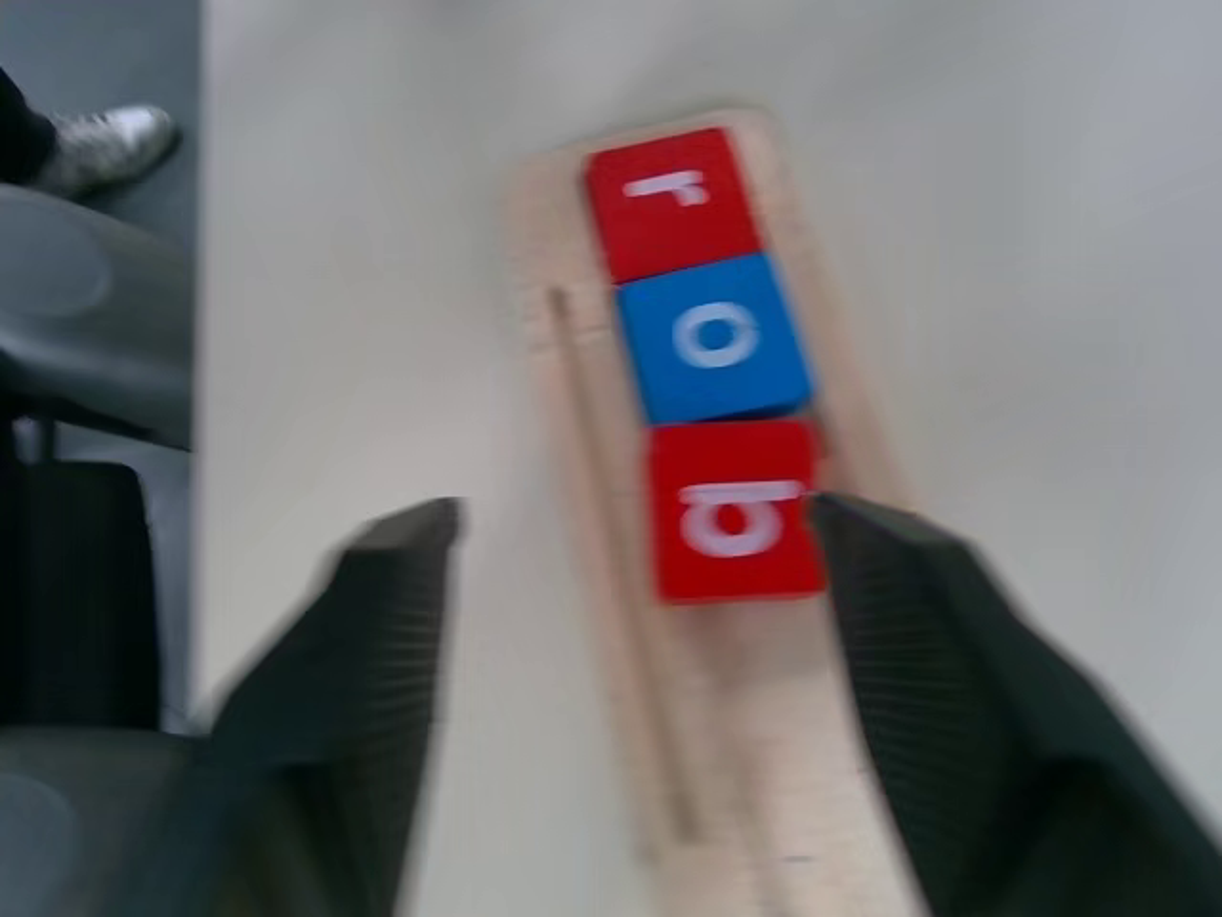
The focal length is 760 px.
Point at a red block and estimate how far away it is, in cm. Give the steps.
Pixel: (669, 199)
Endpoints: (594, 221), (743, 186)
Span in pixels = √((743 − 594)² + (221 − 186)²) = 153 px
Actual span ≈ 3.3 cm
Distance from the camera = focal length × actual span ÷ span in pixels = 760 × 3.3 ÷ 153 = 16.4 cm
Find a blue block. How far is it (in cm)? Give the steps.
Pixel: (715, 348)
Endpoints: (635, 366), (790, 327)
Span in pixels = √((790 − 635)² + (366 − 327)²) = 160 px
Actual span ≈ 3.1 cm
Distance from the camera = focal length × actual span ÷ span in pixels = 760 × 3.1 ÷ 160 = 14.7 cm
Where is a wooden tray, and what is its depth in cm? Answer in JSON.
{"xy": [760, 810], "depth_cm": 12.8}
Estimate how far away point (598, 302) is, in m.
0.162
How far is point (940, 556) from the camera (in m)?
0.075
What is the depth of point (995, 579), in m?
0.074
